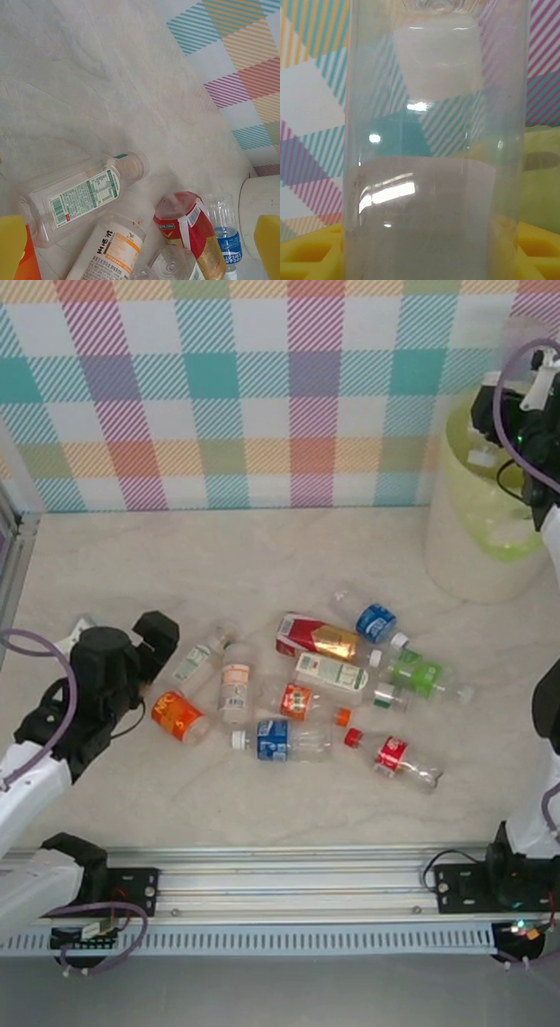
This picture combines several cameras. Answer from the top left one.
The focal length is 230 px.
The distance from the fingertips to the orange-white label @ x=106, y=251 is 6.3 in.
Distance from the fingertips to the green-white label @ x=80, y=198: 4.9 in.
